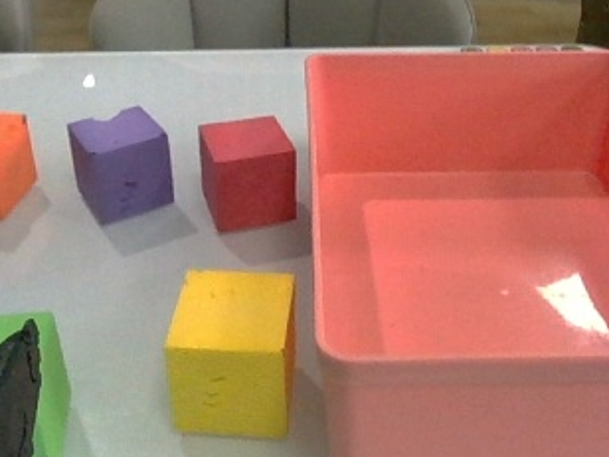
Between the purple cube at pixel x=121, y=155 and the yellow cube at pixel x=232, y=337, the one closer to the camera is the yellow cube.
The range from the camera to the pink bin is 579 millimetres.
The span of the yellow cube at pixel x=232, y=337 from edge to edge is 62 millimetres.
